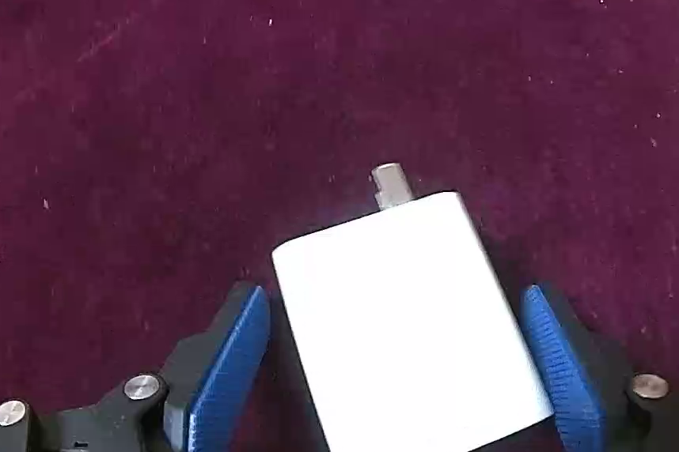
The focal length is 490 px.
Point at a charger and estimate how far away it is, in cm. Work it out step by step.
Position in the image: (409, 340)
Endpoints: (299, 358), (498, 281)
Size in the image = √((498 − 299)² + (358 − 281)²) = 213 px
Actual size ≈ 4.5 cm
Depth = focal length × actual size ÷ size in the image = 490 × 4.5 ÷ 213 = 10.4 cm
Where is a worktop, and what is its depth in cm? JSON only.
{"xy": [338, 40], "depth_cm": 16.9}
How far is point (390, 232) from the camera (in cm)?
10.9
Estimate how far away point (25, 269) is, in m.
0.12
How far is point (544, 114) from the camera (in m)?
0.15
